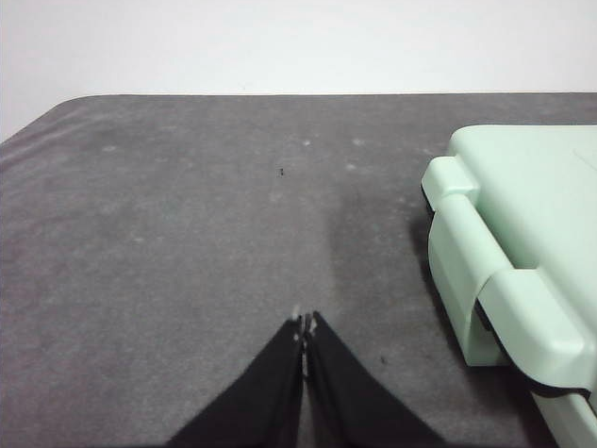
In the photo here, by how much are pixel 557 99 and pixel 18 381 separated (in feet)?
2.419

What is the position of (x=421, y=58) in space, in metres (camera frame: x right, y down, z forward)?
(0.186, -0.252, 0.650)

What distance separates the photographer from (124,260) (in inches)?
13.17

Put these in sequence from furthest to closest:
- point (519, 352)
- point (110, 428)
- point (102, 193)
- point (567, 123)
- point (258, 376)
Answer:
point (567, 123), point (102, 193), point (110, 428), point (519, 352), point (258, 376)

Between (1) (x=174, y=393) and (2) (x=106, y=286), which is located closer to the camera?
(1) (x=174, y=393)

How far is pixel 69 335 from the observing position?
273mm

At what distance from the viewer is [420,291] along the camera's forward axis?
0.991 ft

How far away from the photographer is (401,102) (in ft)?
2.117

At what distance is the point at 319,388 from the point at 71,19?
70.1cm

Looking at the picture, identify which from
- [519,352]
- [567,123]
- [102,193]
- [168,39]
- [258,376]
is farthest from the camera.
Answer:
[168,39]

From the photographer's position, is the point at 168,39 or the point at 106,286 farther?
the point at 168,39

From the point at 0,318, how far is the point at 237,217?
0.606 ft

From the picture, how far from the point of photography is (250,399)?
78 millimetres

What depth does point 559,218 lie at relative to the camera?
0.721 feet

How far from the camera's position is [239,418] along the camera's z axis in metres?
0.073

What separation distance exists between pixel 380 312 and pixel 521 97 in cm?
53.5

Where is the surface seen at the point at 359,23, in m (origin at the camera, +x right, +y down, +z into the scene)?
(0.089, -0.292, 0.623)

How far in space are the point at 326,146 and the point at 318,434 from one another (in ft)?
1.166

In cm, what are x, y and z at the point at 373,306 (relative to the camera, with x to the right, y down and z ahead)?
(5.1, 5.6, 29.1)

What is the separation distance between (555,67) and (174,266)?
651 millimetres

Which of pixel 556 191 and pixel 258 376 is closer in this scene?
pixel 258 376

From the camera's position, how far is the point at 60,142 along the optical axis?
52.8cm

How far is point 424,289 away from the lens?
30.4 cm
